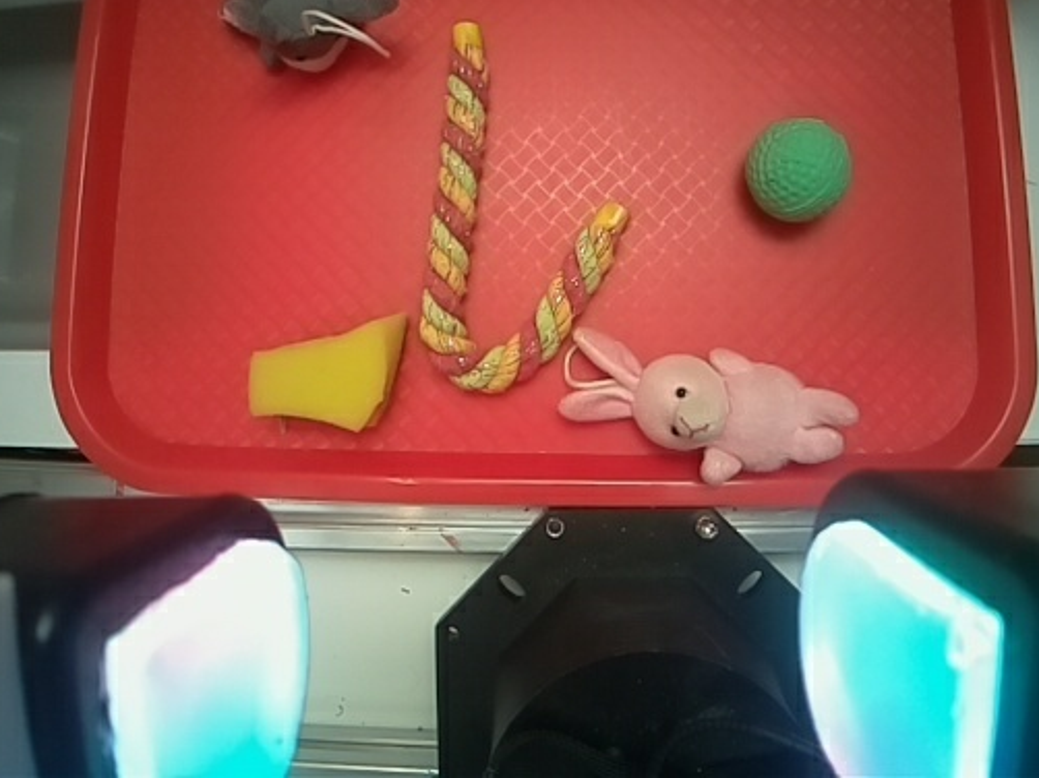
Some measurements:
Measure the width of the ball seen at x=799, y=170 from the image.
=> 41 millimetres.
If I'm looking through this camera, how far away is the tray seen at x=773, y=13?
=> 303 millimetres.
